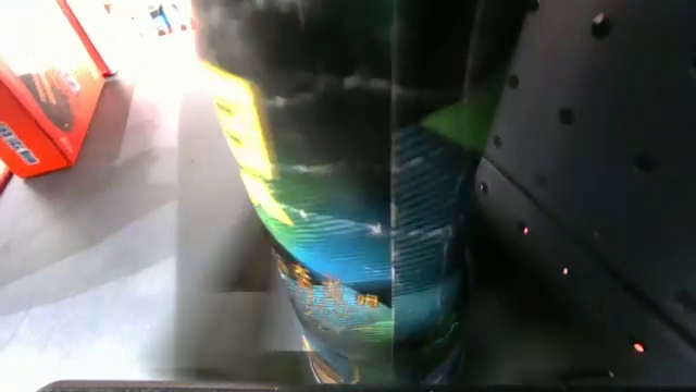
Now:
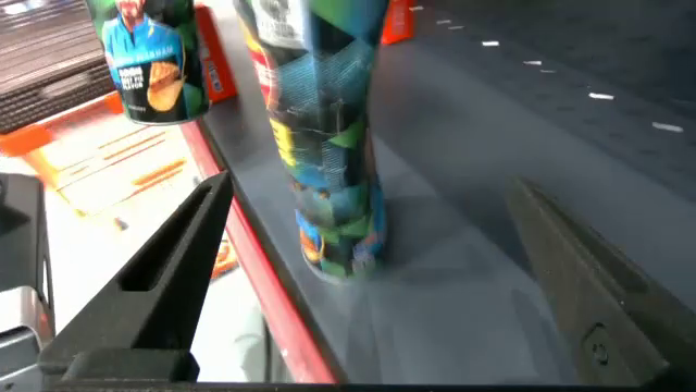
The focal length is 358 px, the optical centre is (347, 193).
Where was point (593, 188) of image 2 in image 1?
out of view
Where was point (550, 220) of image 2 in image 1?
on the gripper
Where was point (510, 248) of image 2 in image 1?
out of view
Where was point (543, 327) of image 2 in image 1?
out of view
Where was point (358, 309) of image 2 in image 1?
out of view
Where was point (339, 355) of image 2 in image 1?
out of view
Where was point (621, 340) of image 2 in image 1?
on the gripper
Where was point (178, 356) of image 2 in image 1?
on the gripper
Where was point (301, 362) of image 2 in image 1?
out of view
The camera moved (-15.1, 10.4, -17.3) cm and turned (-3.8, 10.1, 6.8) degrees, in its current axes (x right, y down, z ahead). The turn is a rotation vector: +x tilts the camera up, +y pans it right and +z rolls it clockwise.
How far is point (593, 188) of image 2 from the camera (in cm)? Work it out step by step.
Match in image 1: out of view, so can't triangulate
Depth: about 30.1 cm
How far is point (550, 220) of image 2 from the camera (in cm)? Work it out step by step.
Match in image 1: it moves with the camera, so can't triangulate
Depth: about 9.7 cm
